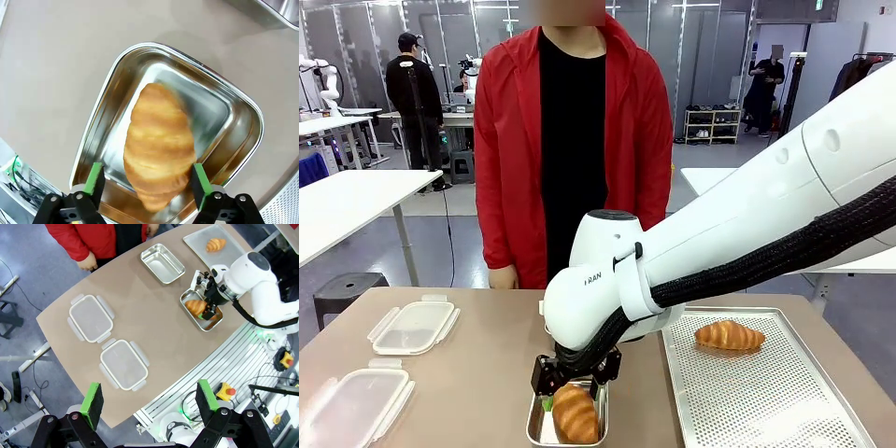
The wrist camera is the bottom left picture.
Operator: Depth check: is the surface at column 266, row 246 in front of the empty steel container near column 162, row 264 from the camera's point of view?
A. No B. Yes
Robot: A.
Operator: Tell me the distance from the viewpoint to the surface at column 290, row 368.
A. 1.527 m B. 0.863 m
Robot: B.
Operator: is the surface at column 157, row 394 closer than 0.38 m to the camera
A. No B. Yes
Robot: A.
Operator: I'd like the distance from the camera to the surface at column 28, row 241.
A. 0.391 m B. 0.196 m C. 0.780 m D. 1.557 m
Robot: D.
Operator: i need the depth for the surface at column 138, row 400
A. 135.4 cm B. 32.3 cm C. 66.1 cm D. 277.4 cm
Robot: C.
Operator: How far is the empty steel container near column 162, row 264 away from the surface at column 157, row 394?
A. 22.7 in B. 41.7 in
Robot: A.
